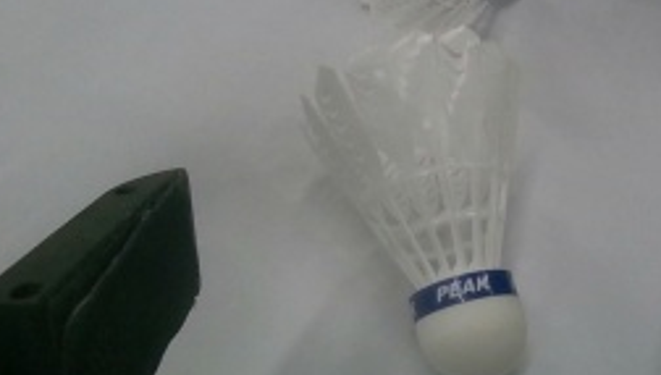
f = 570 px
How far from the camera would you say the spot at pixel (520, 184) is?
7.3 inches
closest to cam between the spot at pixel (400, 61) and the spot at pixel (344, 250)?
the spot at pixel (400, 61)
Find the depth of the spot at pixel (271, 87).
8.2 inches
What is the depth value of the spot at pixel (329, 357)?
5.7 inches
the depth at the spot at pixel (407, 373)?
5.6 inches
